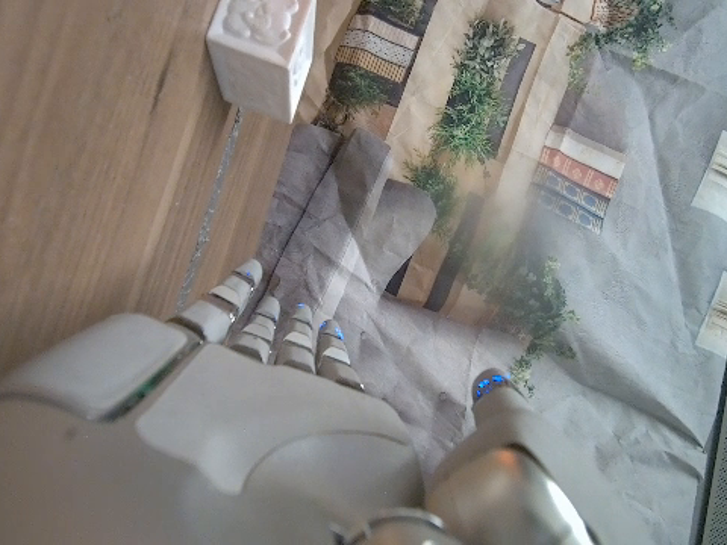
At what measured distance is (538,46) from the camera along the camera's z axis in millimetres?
633

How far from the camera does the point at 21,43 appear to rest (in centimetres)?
8.8

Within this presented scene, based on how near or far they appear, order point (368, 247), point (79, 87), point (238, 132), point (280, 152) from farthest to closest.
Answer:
point (368, 247)
point (280, 152)
point (238, 132)
point (79, 87)

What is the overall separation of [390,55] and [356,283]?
0.355 metres

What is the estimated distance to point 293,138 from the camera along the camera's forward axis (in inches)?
21.70

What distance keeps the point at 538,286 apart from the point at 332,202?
0.354 meters

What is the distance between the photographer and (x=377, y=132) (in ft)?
1.829

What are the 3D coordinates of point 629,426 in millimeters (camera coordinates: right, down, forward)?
(443, 241, 620)

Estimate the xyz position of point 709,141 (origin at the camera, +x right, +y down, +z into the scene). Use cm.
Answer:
(57.9, -20.3, 65.4)

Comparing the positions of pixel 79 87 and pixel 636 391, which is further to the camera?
pixel 636 391

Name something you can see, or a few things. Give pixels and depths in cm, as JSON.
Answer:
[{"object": "block", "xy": [264, 44], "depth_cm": 19.5}]

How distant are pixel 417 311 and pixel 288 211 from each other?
264 millimetres

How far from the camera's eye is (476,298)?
1.905 ft

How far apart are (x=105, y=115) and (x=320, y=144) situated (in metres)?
0.457

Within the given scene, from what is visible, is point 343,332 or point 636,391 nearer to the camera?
point 343,332

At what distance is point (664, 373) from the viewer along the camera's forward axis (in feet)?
2.054

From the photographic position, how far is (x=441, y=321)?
59.1 centimetres

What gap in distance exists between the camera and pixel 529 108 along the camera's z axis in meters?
0.621
